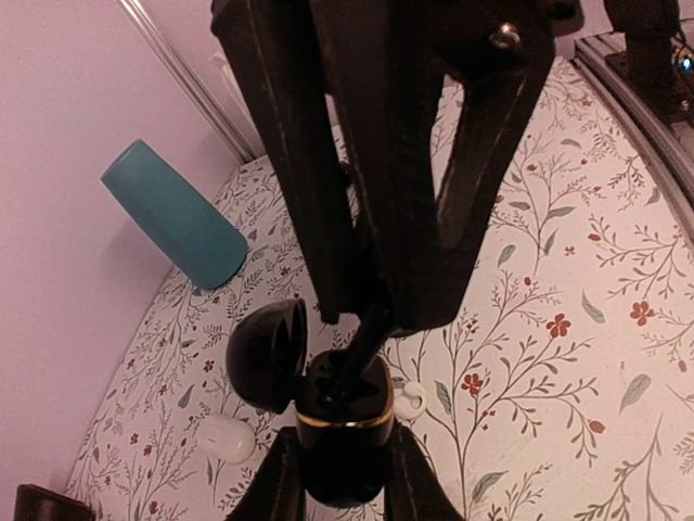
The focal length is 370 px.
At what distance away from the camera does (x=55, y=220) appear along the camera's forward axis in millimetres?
440

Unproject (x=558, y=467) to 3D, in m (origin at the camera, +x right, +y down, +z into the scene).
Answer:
(0.126, 0.123, 0.166)

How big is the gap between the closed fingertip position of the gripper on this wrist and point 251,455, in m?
0.232

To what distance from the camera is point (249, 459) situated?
27.5 cm

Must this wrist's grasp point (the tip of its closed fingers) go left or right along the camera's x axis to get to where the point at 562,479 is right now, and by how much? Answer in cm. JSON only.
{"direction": "right", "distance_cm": 12.6}

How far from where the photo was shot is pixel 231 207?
0.659 metres

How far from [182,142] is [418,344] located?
63.8 cm

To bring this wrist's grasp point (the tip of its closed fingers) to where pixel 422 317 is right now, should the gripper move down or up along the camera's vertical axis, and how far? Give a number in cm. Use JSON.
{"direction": "up", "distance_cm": 4.1}

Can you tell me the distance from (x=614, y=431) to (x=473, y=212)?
19.6 cm

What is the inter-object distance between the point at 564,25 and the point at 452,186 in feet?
0.181

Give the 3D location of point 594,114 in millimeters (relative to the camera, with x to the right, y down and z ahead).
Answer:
(294, -165, 344)

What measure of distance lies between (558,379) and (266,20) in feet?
0.800

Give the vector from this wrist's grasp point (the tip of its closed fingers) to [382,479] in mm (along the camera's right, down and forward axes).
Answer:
(8, -3, -23)

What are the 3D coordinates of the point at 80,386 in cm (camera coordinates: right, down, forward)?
(-39.0, 19.4, 43.0)

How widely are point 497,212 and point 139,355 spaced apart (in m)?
0.510

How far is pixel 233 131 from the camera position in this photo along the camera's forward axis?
0.784 m

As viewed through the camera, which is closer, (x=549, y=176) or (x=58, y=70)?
(x=549, y=176)

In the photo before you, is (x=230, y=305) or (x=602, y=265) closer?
(x=602, y=265)

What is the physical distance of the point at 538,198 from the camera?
0.312 meters

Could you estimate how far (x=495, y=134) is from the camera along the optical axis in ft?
0.236

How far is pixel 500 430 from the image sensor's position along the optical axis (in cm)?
20.2

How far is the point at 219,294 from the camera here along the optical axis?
47.4cm

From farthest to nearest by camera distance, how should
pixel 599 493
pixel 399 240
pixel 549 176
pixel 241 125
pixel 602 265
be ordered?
pixel 241 125 → pixel 549 176 → pixel 602 265 → pixel 599 493 → pixel 399 240

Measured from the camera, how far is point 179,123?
685mm

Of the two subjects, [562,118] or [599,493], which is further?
[562,118]

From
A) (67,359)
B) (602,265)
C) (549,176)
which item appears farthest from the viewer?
(67,359)

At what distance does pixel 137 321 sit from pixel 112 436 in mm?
207
